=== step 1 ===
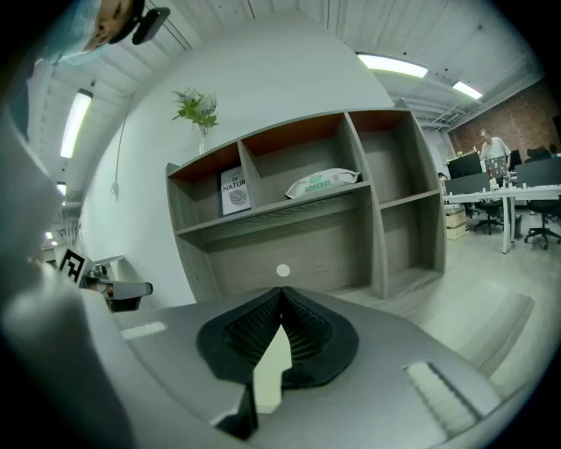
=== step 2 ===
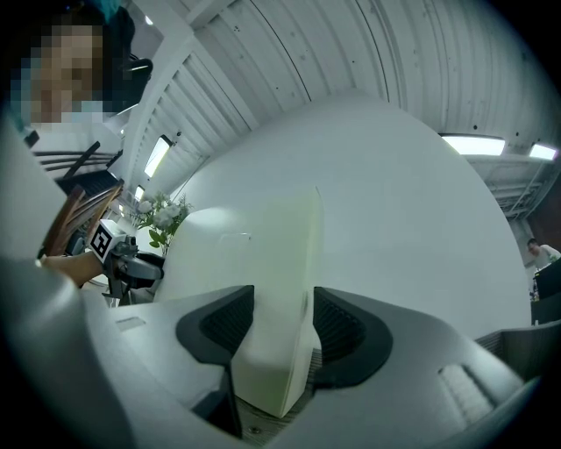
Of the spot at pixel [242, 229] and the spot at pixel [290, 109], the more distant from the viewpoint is the spot at pixel [290, 109].
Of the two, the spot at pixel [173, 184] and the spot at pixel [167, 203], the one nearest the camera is the spot at pixel [167, 203].
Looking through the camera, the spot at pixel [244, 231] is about 14.7 centimetres away.
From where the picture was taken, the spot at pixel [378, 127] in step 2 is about 31.9 centimetres away.
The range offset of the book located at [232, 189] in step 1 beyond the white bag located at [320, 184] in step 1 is 12.3 centimetres.
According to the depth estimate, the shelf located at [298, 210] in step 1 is 43.5 centimetres from the camera.
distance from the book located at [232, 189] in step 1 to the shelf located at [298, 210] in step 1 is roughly 24.6 centimetres
